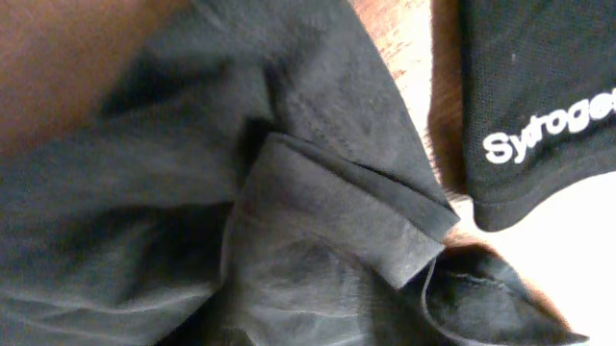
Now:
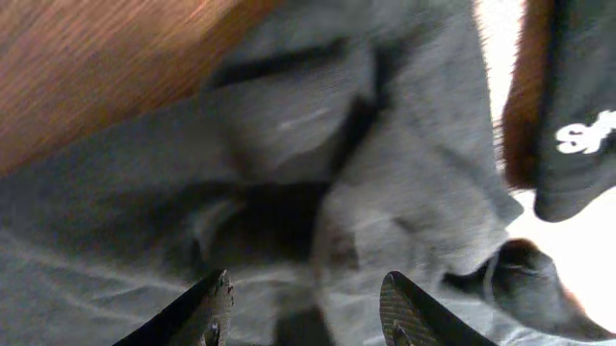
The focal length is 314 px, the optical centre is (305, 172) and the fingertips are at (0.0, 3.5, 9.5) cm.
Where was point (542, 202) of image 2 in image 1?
[478, 211]
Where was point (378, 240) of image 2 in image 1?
[300, 258]
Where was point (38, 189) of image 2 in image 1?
out of view
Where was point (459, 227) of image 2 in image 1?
[370, 244]
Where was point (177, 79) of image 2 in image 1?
[78, 104]
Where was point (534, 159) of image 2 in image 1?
[464, 169]
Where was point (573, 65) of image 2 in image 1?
[487, 73]
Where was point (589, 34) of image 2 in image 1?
[499, 40]
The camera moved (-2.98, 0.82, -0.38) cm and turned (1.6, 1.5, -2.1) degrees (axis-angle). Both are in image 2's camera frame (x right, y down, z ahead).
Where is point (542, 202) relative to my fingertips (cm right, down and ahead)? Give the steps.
Same point in image 1: (478, 211)
Lens distortion: small
Without the rotation = (478, 211) rotated by (-1.6, -1.5, 2.1) degrees = (466, 225)
Parallax in x = 466 - 542 = -76 px
Pixels from centre = 466 - 305 = 161 px
Depth = (focal length * move right - pixels from centre * move ahead) / parallax = (314 * (-2.98) - 161 * (-0.38)) / (-76) = (-935.72 - (-61.18)) / (-76) = -874.54 / (-76) = 11.5 cm
Right of the camera = (x - centre x) * depth / focal length = (542 - 305) * 11.5 / 314 = 8.7 cm
Down from the camera = (y - centre y) * depth / focal length = (202 - 172) * 11.5 / 314 = 1.1 cm
Offset = (right, down, depth) - fingertips = (8.7, 1.1, 11.5) - (0.0, 3.5, 9.5) = (8.7, -2.4, 2.0) cm
Would closing now pinch that exact spot? no
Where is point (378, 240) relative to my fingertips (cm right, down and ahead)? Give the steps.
Same point in image 1: (300, 258)
Lens distortion: small
Without the rotation = (300, 258) rotated by (-1.6, -1.5, 2.1) degrees = (288, 267)
Parallax in x = 288 - 378 = -90 px
Pixels from centre = 288 - 305 = -17 px
Depth = (focal length * move right - pixels from centre * move ahead) / parallax = (314 * (-2.98) - (-17) * (-0.38)) / (-90) = (-935.72 - 6.46) / (-90) = -942.18 / (-90) = 10.5 cm
Right of the camera = (x - centre x) * depth / focal length = (378 - 305) * 10.5 / 314 = 2.4 cm
Down from the camera = (y - centre y) * depth / focal length = (240 - 172) * 10.5 / 314 = 2.3 cm
Offset = (right, down, depth) - fingertips = (2.4, 2.3, 10.5) - (0.0, 3.5, 9.5) = (2.4, -1.2, 1.0) cm
Would closing now pinch that exact spot? maybe
